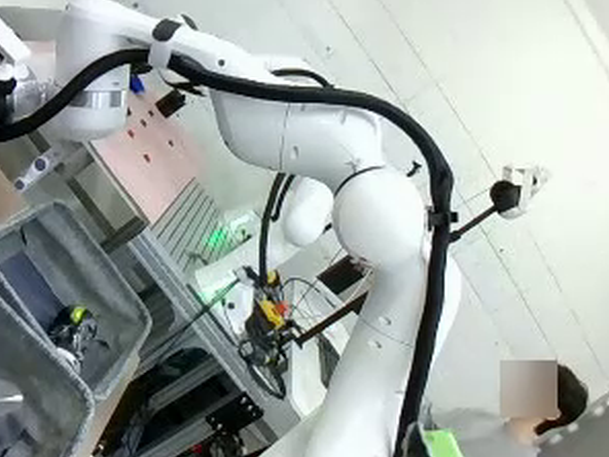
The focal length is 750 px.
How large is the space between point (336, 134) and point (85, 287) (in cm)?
41.3

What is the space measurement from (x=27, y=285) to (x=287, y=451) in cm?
39.9

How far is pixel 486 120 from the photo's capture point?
10.360ft

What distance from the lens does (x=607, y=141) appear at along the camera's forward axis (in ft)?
10.190

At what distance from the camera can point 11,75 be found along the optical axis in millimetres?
815

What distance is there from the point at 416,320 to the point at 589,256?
8.824ft

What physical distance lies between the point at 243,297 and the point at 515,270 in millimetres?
1700

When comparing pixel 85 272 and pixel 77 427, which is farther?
pixel 85 272

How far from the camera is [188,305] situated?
1.952 metres

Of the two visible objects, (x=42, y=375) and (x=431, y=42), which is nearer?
(x=42, y=375)

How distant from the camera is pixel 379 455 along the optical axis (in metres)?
0.844

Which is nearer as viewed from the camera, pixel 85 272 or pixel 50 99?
pixel 50 99

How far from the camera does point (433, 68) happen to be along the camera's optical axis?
313.1 centimetres

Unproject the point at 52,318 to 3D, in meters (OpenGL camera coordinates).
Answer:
(-0.325, -0.116, -0.922)

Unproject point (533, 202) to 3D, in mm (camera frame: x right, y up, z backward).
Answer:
(1023, 120, -3219)

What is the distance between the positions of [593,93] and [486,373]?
1.364m

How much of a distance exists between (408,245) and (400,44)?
246.2 cm

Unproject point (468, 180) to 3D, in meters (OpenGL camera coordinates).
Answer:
(0.722, 0.214, -3.229)

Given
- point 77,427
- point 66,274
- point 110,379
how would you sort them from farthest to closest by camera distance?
point 66,274
point 110,379
point 77,427

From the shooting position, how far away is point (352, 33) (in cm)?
313.5

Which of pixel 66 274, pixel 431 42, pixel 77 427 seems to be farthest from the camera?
pixel 431 42

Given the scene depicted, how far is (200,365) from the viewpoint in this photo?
8.090ft

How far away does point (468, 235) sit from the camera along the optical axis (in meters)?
3.289
